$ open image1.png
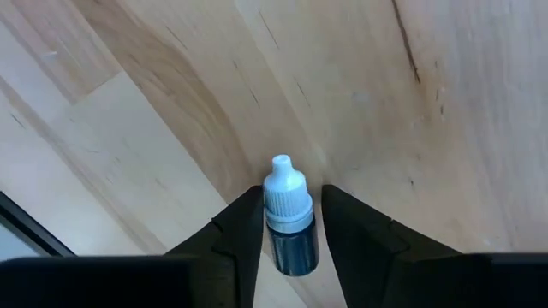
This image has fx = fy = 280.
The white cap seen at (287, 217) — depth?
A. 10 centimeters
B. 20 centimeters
A
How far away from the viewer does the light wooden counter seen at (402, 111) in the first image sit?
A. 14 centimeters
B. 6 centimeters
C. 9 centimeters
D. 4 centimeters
C
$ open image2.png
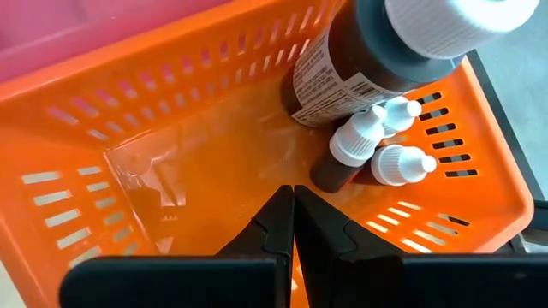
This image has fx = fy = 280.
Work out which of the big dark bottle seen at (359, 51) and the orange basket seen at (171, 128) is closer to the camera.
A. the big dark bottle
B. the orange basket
A
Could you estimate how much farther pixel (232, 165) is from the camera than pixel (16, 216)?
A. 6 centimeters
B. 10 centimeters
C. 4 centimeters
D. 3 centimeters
A
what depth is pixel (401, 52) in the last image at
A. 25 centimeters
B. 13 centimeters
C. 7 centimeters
C
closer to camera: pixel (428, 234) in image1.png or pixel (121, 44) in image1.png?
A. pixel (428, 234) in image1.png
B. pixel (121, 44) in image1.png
B
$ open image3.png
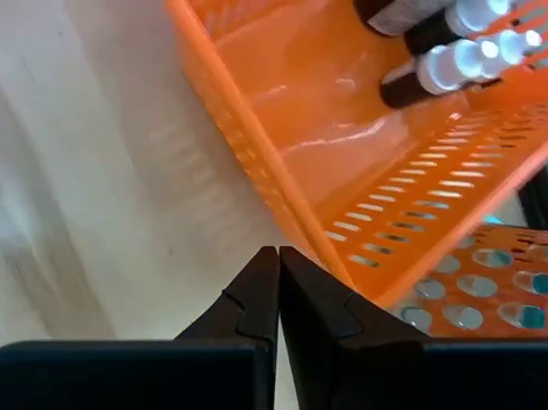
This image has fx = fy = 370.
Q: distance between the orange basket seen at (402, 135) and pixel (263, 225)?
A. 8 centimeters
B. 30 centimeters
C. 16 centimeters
A
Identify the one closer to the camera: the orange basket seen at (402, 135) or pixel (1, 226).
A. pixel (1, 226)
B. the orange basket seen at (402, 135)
A
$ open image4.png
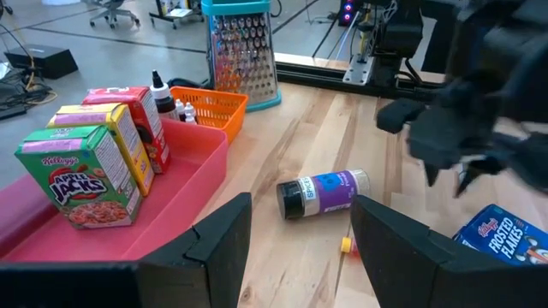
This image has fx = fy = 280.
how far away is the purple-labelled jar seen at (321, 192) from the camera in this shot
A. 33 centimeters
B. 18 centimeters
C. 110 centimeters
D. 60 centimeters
A
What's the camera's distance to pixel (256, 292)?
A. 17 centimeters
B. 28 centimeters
B
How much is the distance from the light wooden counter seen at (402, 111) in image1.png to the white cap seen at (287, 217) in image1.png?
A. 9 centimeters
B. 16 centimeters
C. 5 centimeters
C
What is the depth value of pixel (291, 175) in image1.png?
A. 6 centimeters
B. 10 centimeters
B
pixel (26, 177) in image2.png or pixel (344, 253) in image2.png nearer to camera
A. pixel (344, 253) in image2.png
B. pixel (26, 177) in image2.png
A
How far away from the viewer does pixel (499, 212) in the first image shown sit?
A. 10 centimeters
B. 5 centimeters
A
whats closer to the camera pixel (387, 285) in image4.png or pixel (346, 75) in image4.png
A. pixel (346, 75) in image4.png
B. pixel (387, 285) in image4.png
B
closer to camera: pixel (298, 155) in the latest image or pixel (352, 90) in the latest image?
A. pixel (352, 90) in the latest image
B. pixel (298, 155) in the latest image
B
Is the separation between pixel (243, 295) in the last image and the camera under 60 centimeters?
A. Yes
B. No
A
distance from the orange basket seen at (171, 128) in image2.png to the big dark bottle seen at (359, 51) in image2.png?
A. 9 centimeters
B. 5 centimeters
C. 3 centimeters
A
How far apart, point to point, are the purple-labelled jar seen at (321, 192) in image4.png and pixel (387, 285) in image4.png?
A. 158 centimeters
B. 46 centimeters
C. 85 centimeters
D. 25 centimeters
D
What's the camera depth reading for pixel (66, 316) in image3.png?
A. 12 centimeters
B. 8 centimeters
A
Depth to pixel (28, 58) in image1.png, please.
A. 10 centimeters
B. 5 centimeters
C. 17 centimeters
A
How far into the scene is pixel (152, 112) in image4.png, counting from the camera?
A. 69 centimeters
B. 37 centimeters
B
